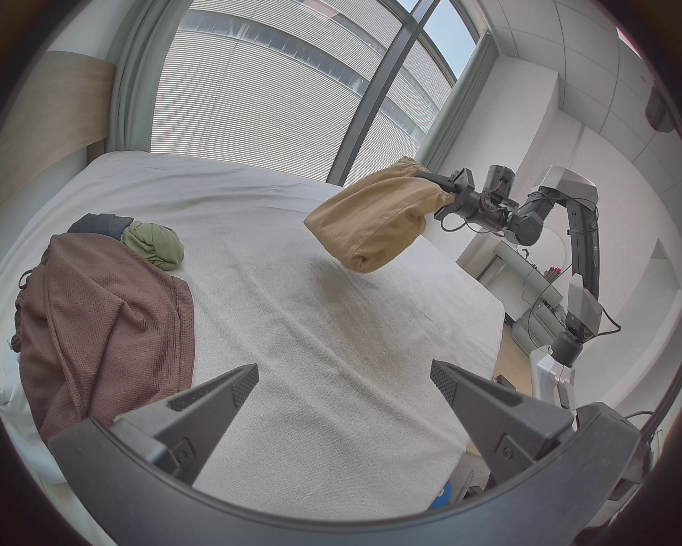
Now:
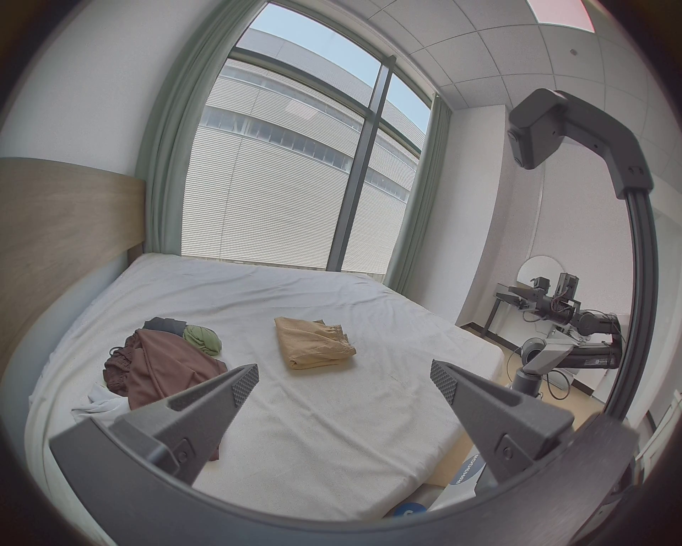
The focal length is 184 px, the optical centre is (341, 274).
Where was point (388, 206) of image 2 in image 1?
[408, 125]
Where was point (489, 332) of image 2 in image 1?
hidden
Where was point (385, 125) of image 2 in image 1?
[425, 38]
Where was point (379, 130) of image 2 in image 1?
[417, 41]
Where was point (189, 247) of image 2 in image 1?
[161, 141]
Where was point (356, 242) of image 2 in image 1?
[366, 156]
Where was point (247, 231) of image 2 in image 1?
[236, 122]
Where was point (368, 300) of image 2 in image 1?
hidden
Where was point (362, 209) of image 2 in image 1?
[380, 120]
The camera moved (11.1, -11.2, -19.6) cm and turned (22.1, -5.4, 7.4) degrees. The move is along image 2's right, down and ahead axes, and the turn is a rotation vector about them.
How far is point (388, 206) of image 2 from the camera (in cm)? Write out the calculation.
In image 1: (408, 125)
Lens distortion: too large to triangulate
Depth ≈ 195.8 cm
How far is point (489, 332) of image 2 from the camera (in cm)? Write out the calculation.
In image 1: hidden, so can't triangulate
Depth ≈ 205.2 cm
